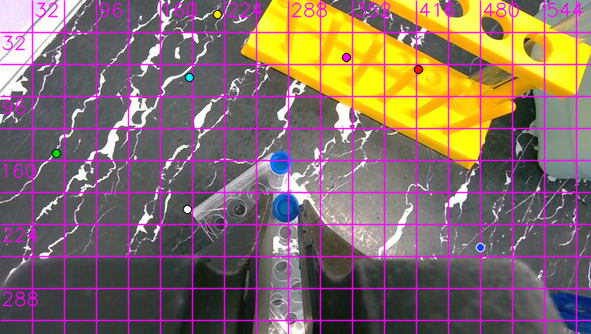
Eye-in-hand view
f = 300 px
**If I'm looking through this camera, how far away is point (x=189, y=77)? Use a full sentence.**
The estimated depth of point (x=189, y=77) from the camera is 26.8 centimeters.

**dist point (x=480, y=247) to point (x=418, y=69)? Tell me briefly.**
Straight-line distance, point (x=480, y=247) to point (x=418, y=69): 17.3 centimeters.

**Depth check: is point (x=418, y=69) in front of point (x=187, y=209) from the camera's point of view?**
yes

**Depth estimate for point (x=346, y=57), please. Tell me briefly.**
Point (x=346, y=57) has a depth from the camera of 27.0 centimeters.

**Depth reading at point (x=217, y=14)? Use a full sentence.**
Relative to the camera, point (x=217, y=14) sits at a depth of 28.0 centimeters.

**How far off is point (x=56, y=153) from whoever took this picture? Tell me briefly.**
In camera coordinates, point (x=56, y=153) has a depth of 24.8 centimeters.

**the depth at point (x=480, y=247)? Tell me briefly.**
The photo places point (x=480, y=247) at a depth of 26.8 centimeters.

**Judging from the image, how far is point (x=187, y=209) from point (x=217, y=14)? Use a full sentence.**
Measured point to point, point (x=187, y=209) and point (x=217, y=14) are 18.2 centimeters apart.

